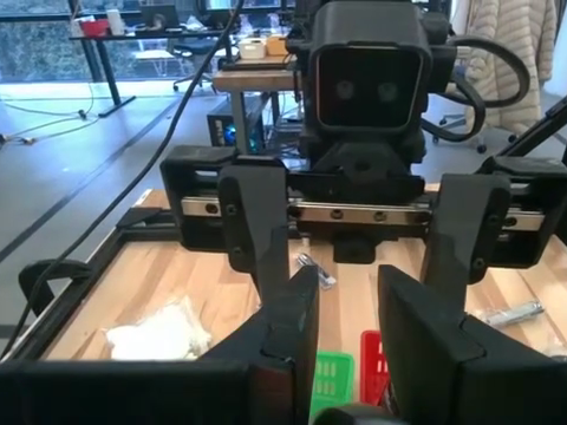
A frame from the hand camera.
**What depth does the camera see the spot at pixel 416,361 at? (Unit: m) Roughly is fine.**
0.07

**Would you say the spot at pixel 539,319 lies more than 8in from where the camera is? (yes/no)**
yes

